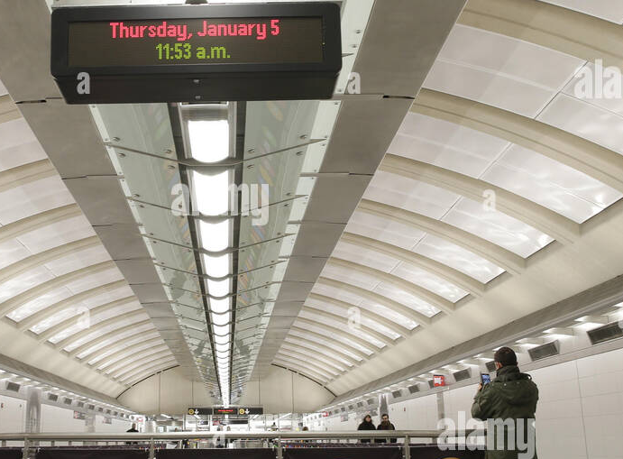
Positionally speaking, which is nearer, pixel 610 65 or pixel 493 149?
pixel 610 65

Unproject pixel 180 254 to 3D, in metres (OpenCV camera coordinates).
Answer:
(-2.64, 0.51, 12.60)

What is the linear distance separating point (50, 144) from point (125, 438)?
3.96m

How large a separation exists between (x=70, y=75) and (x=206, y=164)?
4.34 meters

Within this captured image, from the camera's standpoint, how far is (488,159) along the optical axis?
1142 cm

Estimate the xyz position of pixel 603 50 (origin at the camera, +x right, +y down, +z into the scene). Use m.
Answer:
(3.33, -2.07, 8.08)

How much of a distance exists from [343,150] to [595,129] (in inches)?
152

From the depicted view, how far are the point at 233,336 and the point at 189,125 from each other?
47.7 ft

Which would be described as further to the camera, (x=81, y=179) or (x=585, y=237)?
(x=585, y=237)

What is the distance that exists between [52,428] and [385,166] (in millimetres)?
21657

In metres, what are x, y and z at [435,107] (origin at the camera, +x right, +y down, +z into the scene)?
(1.79, -1.82, 10.02)

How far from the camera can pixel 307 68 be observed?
13.0ft

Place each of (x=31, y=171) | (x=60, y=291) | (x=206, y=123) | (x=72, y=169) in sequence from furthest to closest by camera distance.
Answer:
(x=60, y=291) > (x=31, y=171) > (x=72, y=169) > (x=206, y=123)

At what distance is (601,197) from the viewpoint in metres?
11.6

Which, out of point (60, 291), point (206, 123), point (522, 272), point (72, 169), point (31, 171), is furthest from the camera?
point (60, 291)

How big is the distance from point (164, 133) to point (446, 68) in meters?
3.97

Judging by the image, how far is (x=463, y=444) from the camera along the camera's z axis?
23.3 ft

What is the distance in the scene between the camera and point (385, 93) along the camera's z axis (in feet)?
24.0

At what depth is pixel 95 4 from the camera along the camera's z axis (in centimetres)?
397

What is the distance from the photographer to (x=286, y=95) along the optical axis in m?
4.15

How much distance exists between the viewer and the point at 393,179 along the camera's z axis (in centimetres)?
1298

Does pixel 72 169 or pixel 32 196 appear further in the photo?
pixel 32 196

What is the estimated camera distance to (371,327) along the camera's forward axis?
2459 cm
